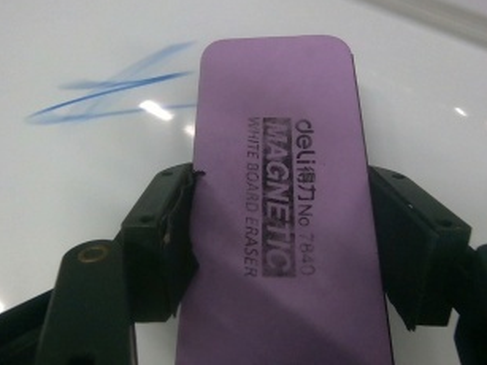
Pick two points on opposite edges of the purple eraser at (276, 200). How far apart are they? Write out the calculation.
Actual size ≈ 4.3 cm
Edge pixels: (194, 200), (370, 200)
Size in the image = 370 − 194 = 176 px
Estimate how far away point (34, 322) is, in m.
0.06
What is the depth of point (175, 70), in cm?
14.8
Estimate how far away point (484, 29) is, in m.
0.15
